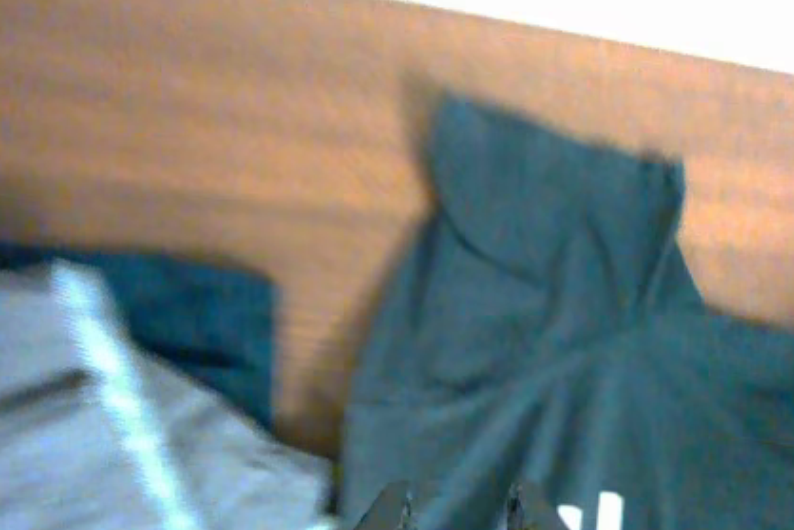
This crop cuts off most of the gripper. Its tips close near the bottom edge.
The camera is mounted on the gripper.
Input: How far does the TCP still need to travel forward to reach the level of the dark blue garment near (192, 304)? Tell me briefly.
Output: 9.2 in or so.
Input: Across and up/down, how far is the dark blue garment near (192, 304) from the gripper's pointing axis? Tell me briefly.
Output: You'd move 6.0 in left and 3.3 in down.
